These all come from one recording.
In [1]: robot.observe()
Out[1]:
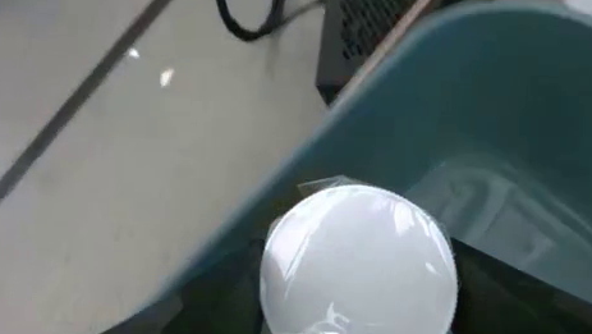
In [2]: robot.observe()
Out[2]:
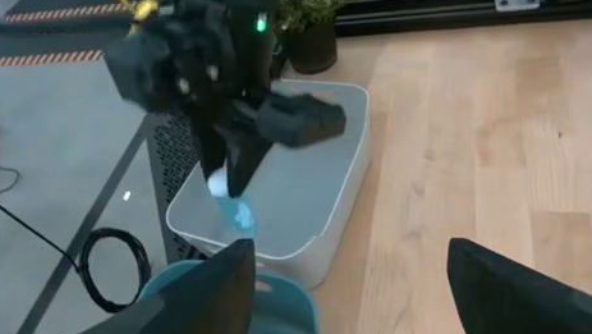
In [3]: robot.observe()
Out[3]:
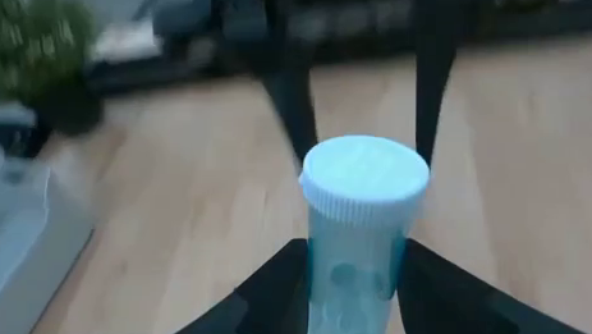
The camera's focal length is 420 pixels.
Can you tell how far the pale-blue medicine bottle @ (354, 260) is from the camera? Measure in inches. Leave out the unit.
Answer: 3.4
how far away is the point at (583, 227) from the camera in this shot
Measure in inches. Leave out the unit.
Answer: 12.2
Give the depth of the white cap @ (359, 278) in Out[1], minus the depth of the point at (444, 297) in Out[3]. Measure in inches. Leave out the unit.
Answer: 0.8
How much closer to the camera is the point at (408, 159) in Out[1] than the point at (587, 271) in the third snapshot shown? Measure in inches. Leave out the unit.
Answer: 5.6
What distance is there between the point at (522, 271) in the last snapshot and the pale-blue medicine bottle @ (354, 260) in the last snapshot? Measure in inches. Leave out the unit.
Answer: 10.8
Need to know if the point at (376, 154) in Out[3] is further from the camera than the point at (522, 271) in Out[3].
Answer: no
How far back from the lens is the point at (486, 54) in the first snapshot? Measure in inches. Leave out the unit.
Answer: 4.5
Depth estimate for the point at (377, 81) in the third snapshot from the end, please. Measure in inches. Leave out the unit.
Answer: 4.2
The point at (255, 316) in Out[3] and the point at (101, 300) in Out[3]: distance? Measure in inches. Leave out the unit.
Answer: 14.7
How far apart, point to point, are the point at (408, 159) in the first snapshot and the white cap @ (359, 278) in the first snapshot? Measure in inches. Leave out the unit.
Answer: 2.6
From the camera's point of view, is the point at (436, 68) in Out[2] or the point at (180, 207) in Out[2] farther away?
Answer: point at (436, 68) in Out[2]
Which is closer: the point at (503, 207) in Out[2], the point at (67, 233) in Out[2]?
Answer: point at (503, 207) in Out[2]
